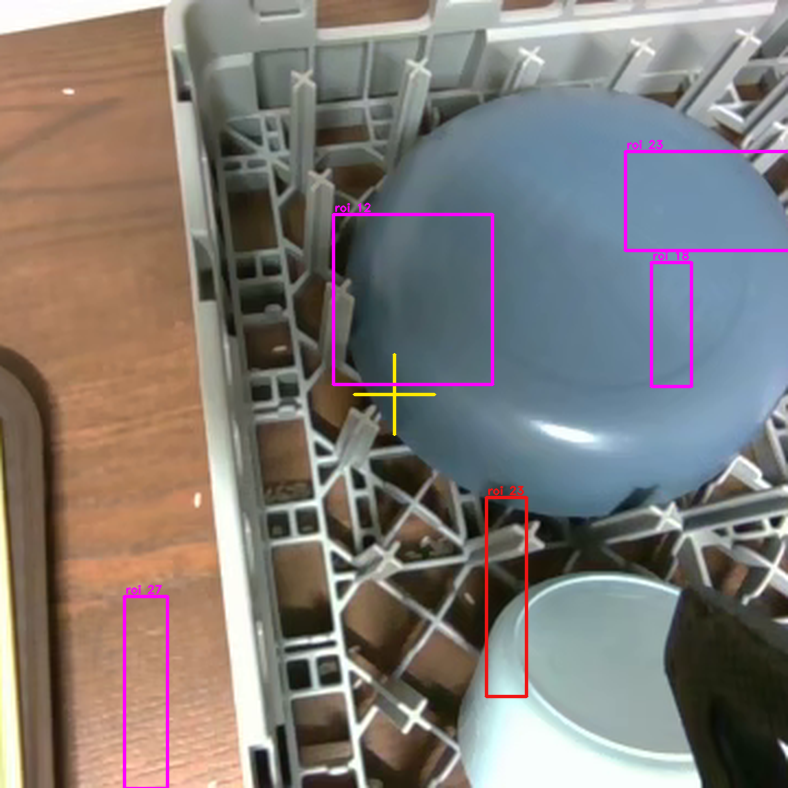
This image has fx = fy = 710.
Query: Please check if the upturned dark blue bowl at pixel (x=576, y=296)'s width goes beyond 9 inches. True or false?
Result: false
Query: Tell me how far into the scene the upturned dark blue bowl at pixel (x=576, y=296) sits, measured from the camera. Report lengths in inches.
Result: 10.9 inches
